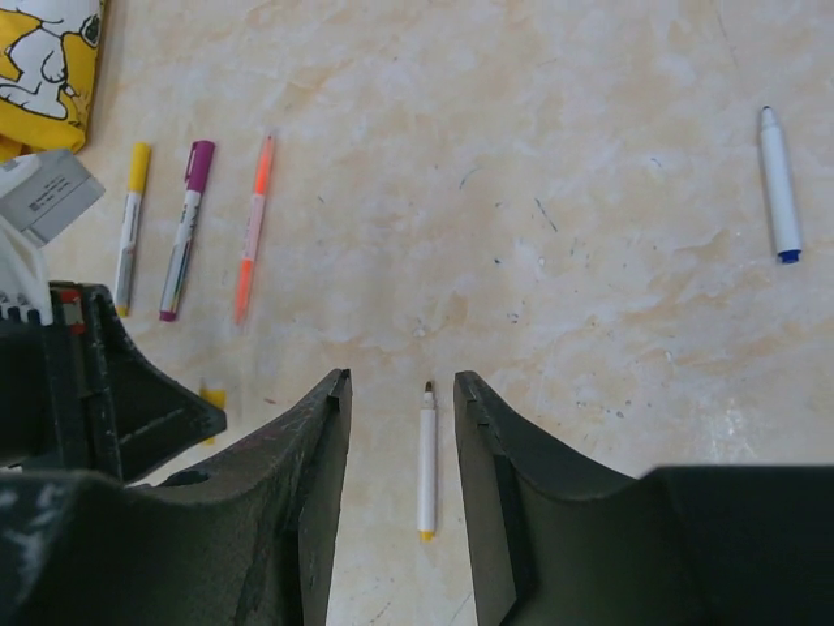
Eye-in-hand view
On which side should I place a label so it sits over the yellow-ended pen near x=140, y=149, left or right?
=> left
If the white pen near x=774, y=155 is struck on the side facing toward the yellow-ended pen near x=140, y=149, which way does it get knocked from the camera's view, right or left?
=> right
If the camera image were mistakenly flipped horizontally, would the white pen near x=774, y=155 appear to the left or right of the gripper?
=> left
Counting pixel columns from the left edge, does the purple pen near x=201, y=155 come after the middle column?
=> no
